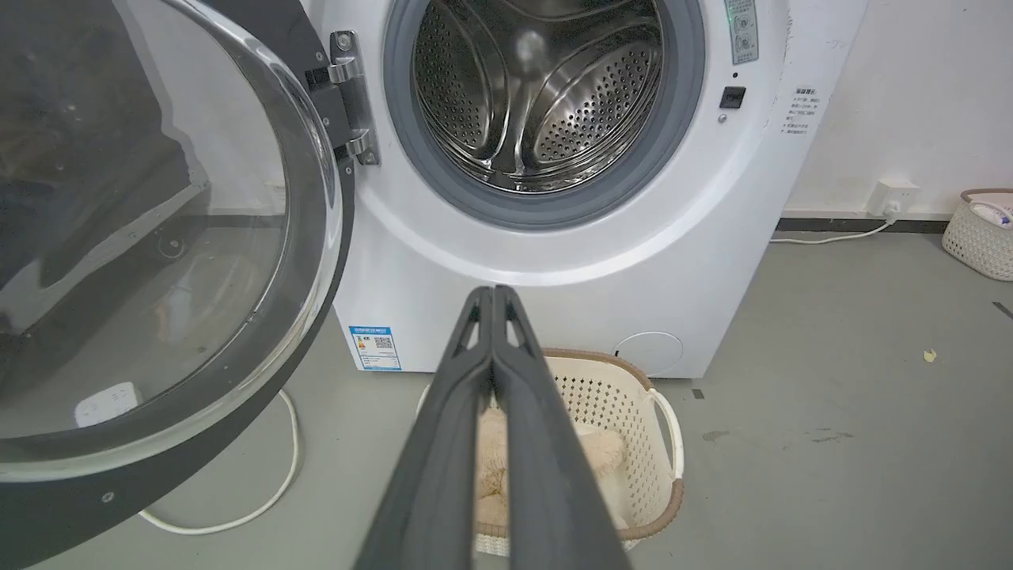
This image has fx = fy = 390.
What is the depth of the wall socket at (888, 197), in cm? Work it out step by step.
Actual span: about 10.4 cm
Opposite edges: (873, 190), (908, 208)
Span in pixels = sqrt((908 - 873)^2 + (208 - 190)^2) = 39 px
Distance = focal length * actual span / span in pixels = 390 * 10.4 / 39 = 104.0 cm
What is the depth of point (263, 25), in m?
0.296
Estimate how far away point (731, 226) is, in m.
0.478
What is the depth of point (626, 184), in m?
0.472
